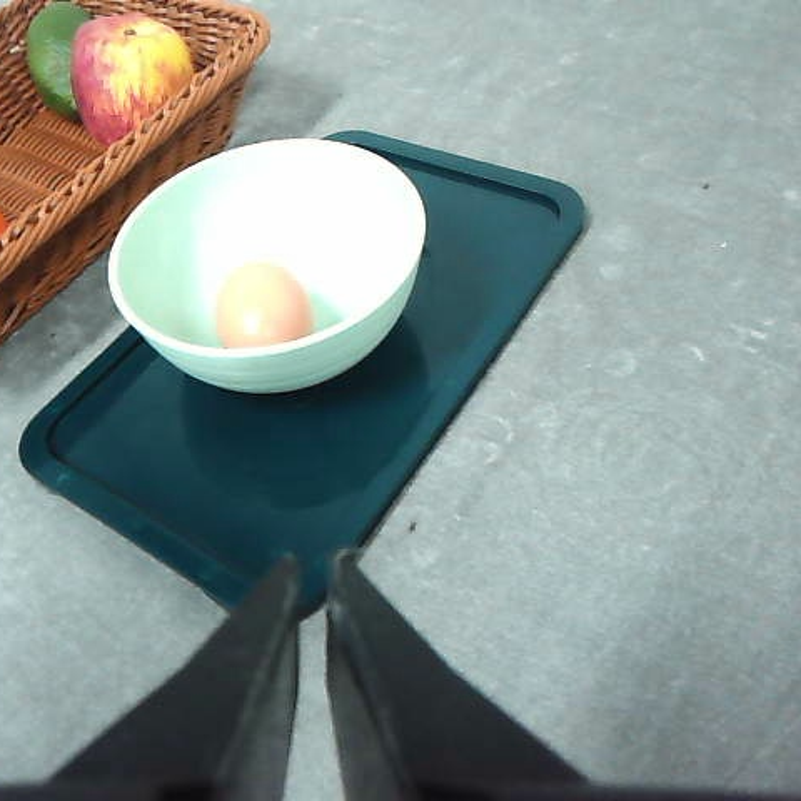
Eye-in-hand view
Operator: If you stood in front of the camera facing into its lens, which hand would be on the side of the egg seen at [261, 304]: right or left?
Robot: Right.
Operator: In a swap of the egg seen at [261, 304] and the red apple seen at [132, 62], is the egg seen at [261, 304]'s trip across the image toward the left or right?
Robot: Left.
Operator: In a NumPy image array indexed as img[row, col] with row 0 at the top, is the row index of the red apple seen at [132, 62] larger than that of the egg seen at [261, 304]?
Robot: No.
